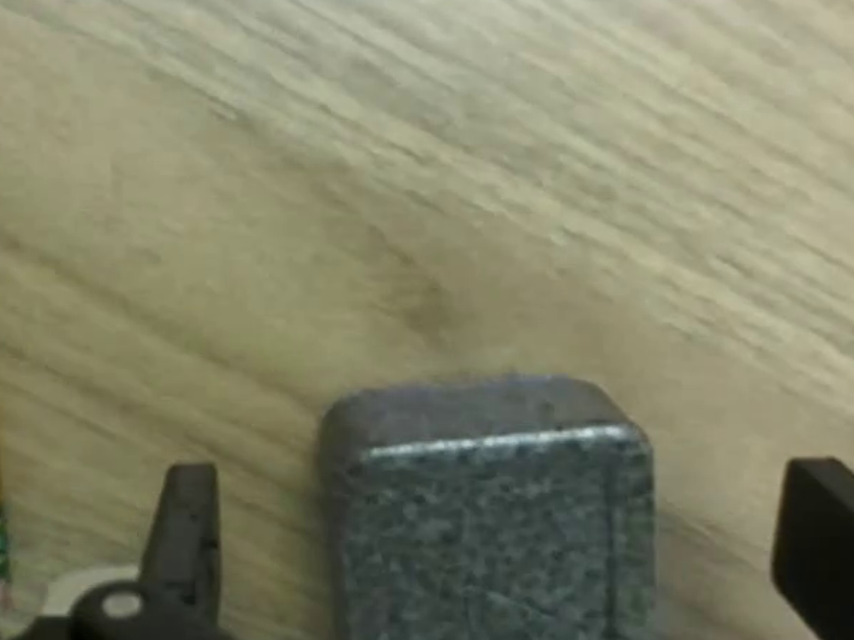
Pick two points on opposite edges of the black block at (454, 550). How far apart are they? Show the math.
Physical span ≈ 5.5 cm
Edge pixels: (325, 554), (653, 544)
Span in the image = √((653 - 325)² + (554 - 544)²) = 328 px
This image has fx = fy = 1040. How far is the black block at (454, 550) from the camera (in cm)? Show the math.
Depth = focal length · physical span / span in the image = 1040 · 5.5 / 328 = 17.4 cm
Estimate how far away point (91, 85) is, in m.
0.177
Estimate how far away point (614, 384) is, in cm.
19.1
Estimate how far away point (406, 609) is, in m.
0.175
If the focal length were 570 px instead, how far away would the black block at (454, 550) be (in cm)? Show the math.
Depth = focal length · physical span / span in the image = 570 · 5.5 / 328 = 9.6 cm
